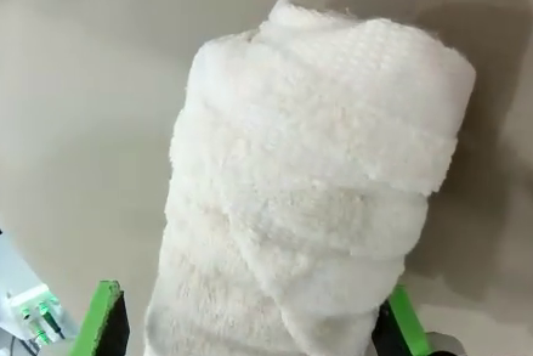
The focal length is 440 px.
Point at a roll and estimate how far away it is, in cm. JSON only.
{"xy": [302, 244], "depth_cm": 10.2}
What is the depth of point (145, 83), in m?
0.218
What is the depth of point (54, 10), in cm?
26.0
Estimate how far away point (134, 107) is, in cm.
22.7
